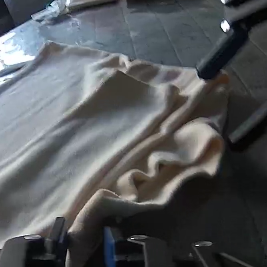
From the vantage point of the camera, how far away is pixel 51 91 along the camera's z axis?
0.353 m

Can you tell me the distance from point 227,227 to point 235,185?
0.112 ft

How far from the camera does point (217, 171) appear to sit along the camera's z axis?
207 mm

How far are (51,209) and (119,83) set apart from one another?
140 millimetres

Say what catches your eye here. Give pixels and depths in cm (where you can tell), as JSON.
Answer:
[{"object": "grey quilted table", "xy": [163, 24], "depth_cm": 45.2}, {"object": "cream garment", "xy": [44, 119]}]

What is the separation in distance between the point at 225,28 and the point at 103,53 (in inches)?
7.76

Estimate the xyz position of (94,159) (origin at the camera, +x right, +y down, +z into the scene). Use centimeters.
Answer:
(-2.9, 1.9, 22.1)

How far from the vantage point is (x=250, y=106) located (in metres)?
0.256

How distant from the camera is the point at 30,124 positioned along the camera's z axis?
0.304m

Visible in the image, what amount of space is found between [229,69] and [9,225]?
0.267 m

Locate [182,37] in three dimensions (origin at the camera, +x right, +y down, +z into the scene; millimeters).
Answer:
(71, -133, 397)

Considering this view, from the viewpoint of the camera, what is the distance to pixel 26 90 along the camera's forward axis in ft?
1.220

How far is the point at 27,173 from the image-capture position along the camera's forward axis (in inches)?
8.53

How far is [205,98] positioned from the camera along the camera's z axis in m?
0.248

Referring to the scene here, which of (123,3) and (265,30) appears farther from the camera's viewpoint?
(123,3)

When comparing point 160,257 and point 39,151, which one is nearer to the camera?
point 160,257

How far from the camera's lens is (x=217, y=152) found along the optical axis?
198 mm

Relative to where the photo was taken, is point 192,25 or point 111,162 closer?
point 111,162
